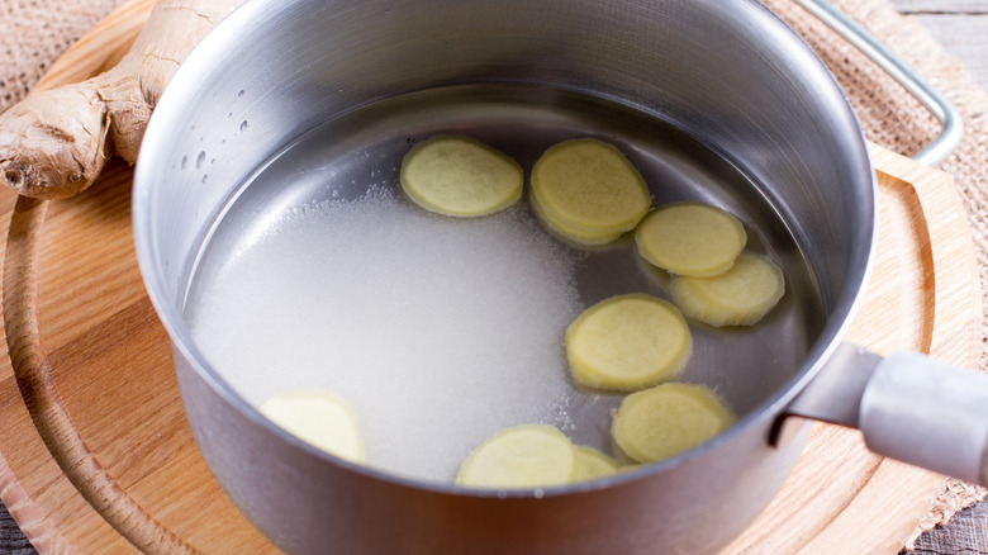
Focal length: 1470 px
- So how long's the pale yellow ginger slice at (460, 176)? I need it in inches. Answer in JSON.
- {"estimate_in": 1.1}
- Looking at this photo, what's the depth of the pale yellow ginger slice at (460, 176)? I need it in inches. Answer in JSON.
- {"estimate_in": 12.9}
